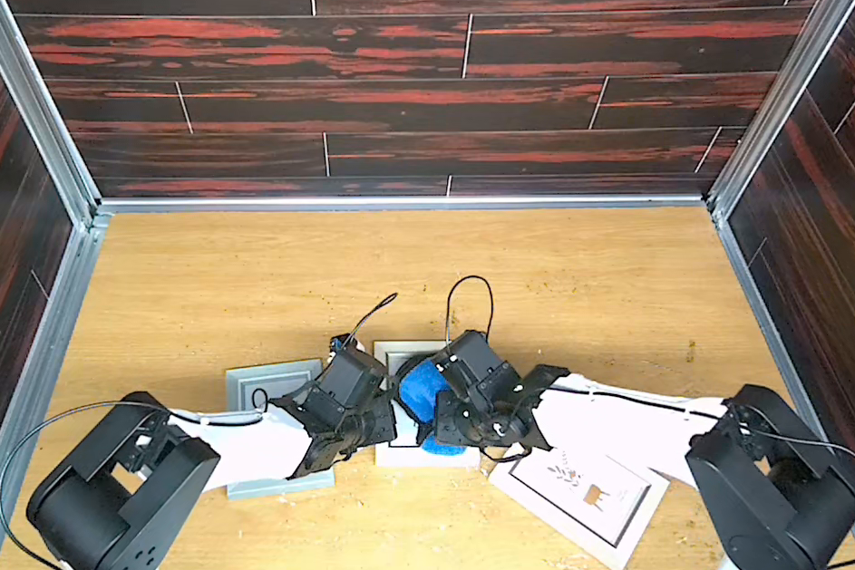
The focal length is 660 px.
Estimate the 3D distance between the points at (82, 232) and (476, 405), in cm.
87.8
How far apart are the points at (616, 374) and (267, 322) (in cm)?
54.9
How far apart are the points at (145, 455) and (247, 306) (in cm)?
56.1
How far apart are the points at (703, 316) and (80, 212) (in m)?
1.11
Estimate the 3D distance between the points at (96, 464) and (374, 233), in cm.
76.0
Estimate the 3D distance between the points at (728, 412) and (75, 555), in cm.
49.5
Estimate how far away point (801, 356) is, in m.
1.03
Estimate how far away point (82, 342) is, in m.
1.05
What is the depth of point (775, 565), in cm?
47.1
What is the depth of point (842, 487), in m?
0.49
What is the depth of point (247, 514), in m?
0.88
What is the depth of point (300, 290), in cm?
111.0
